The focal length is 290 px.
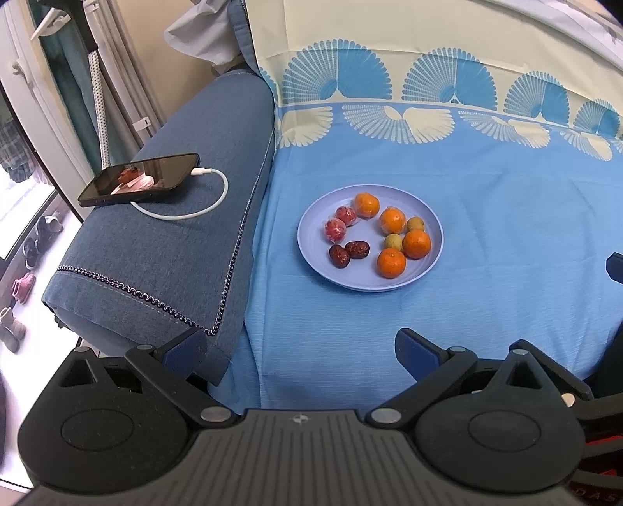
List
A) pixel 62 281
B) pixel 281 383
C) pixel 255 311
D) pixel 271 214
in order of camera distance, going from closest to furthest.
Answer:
pixel 62 281 < pixel 281 383 < pixel 255 311 < pixel 271 214

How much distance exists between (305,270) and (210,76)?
814 mm

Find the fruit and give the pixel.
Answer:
(391, 262)

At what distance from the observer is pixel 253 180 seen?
0.46m

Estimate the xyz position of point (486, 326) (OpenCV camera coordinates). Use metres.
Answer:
(0.217, 0.080, 0.288)

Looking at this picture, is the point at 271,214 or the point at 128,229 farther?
the point at 271,214

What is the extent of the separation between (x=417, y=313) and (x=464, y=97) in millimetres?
616

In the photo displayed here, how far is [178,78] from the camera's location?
797 millimetres

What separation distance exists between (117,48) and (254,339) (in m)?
0.98

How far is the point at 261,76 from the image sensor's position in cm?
59.9

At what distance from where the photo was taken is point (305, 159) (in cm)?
56.2

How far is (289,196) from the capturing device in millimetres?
482

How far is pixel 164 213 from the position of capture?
276 mm

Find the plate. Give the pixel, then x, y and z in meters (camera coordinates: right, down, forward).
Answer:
(350,278), at (0.060, 0.024, 0.362)

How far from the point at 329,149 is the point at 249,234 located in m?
0.28

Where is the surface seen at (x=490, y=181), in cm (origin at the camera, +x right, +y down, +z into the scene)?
(34.7, -14.5, 44.3)

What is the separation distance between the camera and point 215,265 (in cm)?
31.6

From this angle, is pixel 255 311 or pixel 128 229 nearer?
pixel 128 229

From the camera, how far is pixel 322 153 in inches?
22.34
